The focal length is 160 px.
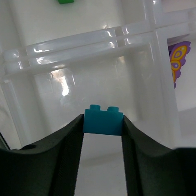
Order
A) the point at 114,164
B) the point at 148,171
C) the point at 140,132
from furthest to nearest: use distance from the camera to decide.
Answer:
the point at 114,164 → the point at 140,132 → the point at 148,171

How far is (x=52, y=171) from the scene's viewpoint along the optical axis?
6.7cm

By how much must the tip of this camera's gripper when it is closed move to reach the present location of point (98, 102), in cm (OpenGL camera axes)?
(-0.3, 1.2, -8.4)

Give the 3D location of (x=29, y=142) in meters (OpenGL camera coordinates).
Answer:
(-0.082, -0.054, -0.199)

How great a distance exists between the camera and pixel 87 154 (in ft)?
0.811

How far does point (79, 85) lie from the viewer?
229 mm

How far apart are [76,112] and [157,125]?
4.54 inches

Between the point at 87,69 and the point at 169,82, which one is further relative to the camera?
the point at 87,69

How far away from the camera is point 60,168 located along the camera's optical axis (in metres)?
0.078

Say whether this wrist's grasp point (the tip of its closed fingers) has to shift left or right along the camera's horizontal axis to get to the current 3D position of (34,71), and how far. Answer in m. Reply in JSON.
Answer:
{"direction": "left", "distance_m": 0.066}

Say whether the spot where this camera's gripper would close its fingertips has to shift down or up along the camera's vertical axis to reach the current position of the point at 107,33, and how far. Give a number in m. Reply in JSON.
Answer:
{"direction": "up", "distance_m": 0.078}

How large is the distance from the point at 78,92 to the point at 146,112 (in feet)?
0.327

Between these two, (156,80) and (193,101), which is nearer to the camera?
(156,80)

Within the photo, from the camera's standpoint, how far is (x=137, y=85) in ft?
0.725

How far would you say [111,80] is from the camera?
0.748 feet

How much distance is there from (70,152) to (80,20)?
0.182m

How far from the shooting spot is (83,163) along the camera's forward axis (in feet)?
0.818

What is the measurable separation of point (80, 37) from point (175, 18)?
87 mm

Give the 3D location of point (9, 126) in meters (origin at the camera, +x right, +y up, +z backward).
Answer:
(-0.129, -0.041, -0.242)

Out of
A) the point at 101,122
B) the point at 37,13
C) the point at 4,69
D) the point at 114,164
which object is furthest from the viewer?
the point at 114,164

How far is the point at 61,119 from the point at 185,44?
7.55 inches

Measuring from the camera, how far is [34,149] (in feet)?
0.238

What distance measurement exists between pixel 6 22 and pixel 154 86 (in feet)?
0.621

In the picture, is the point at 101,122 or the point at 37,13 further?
the point at 37,13

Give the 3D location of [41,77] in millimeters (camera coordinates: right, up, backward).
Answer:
(-77, 28, -226)

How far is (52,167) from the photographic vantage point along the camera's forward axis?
67 millimetres

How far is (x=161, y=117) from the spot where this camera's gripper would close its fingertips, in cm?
6.0
